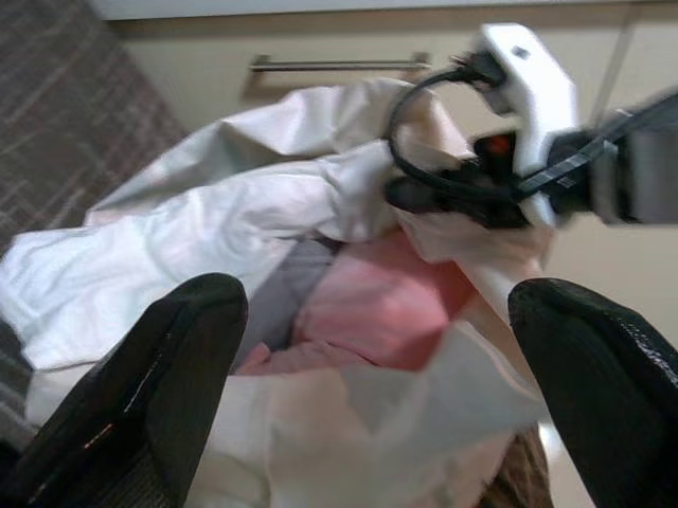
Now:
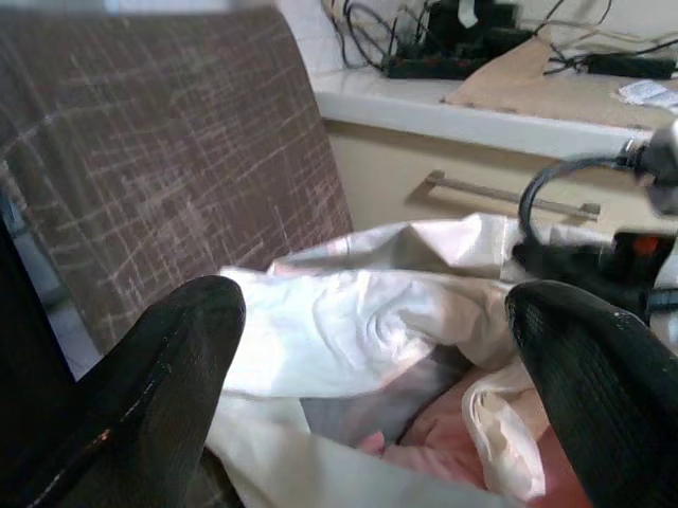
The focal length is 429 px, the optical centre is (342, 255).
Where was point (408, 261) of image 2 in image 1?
[248, 161]
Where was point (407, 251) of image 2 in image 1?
[240, 151]
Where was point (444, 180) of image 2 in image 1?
[272, 64]
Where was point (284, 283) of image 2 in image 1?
[101, 229]
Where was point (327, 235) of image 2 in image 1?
hidden
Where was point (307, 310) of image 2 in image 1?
[140, 250]
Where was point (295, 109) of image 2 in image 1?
[58, 14]
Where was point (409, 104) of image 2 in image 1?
out of view
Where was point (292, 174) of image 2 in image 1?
[90, 99]
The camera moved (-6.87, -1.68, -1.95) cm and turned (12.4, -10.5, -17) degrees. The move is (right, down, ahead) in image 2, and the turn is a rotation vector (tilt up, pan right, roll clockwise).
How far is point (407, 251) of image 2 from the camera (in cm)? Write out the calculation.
In image 1: (240, 151)
Lens distortion: small
With the camera's turn undone = (240, 151) rotated by (-12.4, 10.5, 17) degrees = (341, 233)
Shift in x = 341 - 407 = -66 px
Pixels from centre = 341 - 342 = -1 px
Depth = (focal length · move right - pixels from centre · move ahead) / shift = (429 · (-6.87) - (-1) · (-1.95)) / (-66) = (-2947.23 - 1.95) / (-66) = -2949.18 / (-66) = 44.7 cm
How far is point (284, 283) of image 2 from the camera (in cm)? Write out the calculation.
In image 1: (101, 229)
Lens distortion: small
With the camera's turn undone = (101, 229) rotated by (-12.4, 10.5, 17) degrees = (199, 267)
Shift in x = 199 - 284 = -85 px
Pixels from centre = 199 - 342 = -143 px
Depth = (focal length · move right - pixels from centre · move ahead) / shift = (429 · (-6.87) - (-143) · (-1.95)) / (-85) = (-2947.23 - 278.85) / (-85) = -3226.08 / (-85) = 38.0 cm
